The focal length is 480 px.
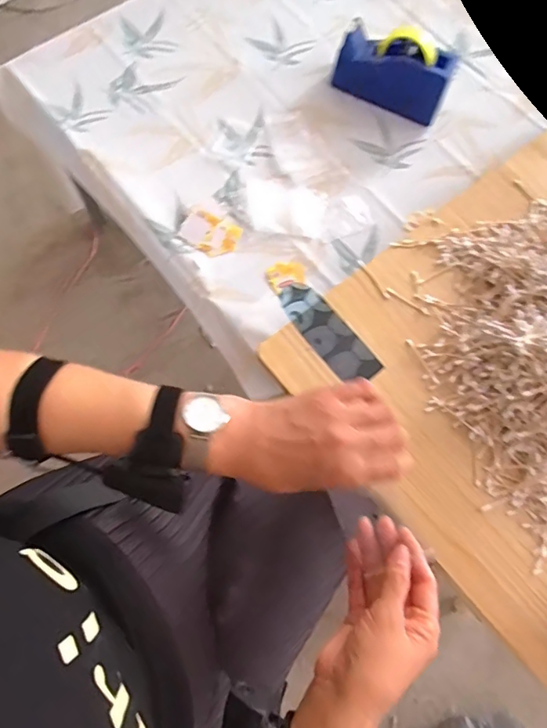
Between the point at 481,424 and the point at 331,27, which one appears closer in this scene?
the point at 481,424

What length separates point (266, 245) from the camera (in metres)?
0.774

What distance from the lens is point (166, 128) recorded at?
32.83 inches

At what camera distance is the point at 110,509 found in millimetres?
471

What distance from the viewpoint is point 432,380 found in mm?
647

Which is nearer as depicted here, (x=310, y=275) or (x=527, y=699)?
(x=310, y=275)

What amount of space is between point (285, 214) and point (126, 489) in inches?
21.73

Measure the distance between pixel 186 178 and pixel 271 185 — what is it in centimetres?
14.4

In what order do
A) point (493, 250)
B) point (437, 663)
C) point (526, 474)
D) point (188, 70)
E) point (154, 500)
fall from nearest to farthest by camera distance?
point (154, 500) → point (526, 474) → point (493, 250) → point (188, 70) → point (437, 663)

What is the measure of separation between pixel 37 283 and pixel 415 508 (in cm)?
110.4

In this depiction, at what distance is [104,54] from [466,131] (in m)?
0.683

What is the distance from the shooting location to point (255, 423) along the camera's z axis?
0.364 metres

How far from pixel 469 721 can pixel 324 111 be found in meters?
1.226

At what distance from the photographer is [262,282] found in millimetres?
751

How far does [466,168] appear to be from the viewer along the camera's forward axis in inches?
33.71

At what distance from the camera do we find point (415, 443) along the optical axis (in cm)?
61.5

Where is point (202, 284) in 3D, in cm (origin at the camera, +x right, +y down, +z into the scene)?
(-11.0, -12.4, 74.1)

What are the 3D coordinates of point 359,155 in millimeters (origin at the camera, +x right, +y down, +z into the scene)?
(152, -370, 843)

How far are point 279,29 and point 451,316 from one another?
685 millimetres

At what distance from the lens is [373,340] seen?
67.3 cm

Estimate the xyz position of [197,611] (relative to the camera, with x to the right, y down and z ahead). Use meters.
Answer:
(-0.071, 0.231, 0.442)

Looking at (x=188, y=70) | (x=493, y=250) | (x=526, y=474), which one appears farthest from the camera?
(x=188, y=70)
